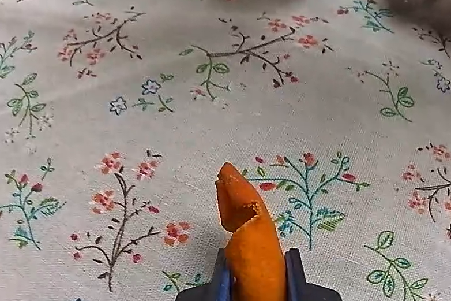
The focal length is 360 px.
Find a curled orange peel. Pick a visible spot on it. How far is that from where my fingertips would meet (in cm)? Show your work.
Where the fingertips would meet: pixel (264, 272), depth ≈ 12.9 cm
Curled orange peel: pixel (254, 258), depth ≈ 10.3 cm
Ahead = object depth − fingertip depth = 10.3 − 12.9 = -2.6 cm
Right of the fingertips ≈ -0.3 cm
Down from the fingertips ≈ -1.2 cm
Distance = √(ahead² + right² + down²) = √((-2.6)² + (-0.3)² + (-1.2)²) = 2.9 cm
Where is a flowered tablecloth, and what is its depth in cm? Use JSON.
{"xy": [30, 55], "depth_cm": 17.0}
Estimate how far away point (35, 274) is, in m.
0.13
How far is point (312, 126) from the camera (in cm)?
16.1
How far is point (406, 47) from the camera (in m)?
0.18
